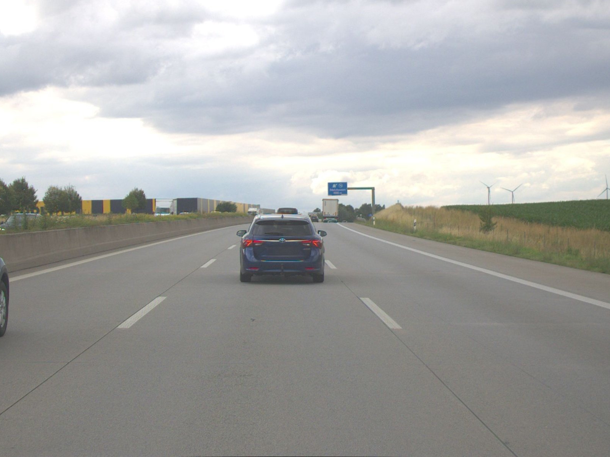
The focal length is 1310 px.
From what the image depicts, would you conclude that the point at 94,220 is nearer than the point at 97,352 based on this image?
No

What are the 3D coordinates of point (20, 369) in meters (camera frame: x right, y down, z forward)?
(-2.69, 1.32, 12.30)

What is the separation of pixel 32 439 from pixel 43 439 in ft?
0.23

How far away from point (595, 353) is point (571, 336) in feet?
6.23

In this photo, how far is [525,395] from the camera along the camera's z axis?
10.8 meters

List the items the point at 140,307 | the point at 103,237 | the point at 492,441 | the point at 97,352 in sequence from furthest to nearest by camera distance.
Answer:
1. the point at 103,237
2. the point at 140,307
3. the point at 97,352
4. the point at 492,441

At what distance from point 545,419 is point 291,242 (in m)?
15.6

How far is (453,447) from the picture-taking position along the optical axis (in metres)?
8.44

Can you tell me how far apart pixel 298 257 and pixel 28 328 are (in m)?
9.17

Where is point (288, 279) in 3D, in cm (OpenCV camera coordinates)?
(-36, 109, 2820)

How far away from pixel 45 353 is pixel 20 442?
5163 millimetres

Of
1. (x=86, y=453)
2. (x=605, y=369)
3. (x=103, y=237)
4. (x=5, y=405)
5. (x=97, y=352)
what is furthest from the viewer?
(x=103, y=237)

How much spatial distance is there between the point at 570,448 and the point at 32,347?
7359 millimetres

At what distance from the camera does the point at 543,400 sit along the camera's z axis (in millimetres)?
10781

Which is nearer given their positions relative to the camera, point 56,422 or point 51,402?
point 56,422

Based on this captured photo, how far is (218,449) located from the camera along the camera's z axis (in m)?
8.27

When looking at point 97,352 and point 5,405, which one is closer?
point 5,405

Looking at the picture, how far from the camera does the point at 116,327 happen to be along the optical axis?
16.7 meters

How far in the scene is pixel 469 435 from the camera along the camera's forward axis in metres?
8.96

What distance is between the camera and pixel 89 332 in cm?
1612

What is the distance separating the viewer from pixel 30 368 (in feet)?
40.6

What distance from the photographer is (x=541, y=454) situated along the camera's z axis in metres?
8.23

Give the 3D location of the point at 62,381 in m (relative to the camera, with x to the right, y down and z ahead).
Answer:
(-2.14, 1.34, 11.47)
